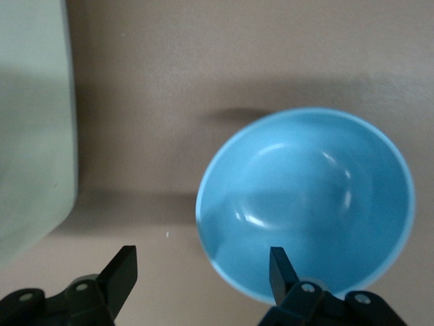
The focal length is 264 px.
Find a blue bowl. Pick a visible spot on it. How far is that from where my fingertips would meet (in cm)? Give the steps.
Where the fingertips would meet: pixel (202, 265), depth: about 16.4 cm
Blue bowl: pixel (309, 203), depth: about 20.6 cm
Ahead = object depth - fingertip depth = 20.6 - 16.4 = 4.2 cm
Right of the fingertips: about 8.1 cm
Down from the fingertips: about -3.2 cm
Total distance = sqrt(ahead^2 + right^2 + down^2) = sqrt(4.2^2 + 8.1^2 + (-3.2)^2) = 9.7 cm
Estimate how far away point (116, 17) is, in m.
0.187
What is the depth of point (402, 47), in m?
0.186
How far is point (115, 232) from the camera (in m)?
0.234
